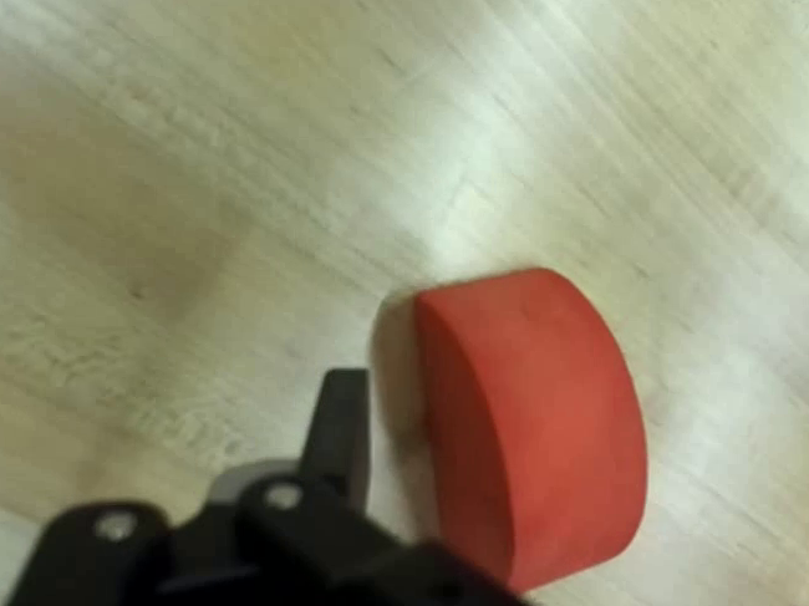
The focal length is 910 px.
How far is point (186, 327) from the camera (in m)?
0.201
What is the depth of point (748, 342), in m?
0.275
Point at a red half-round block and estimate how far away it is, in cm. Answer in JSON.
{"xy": [534, 414], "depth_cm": 19.9}
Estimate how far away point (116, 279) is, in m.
0.193
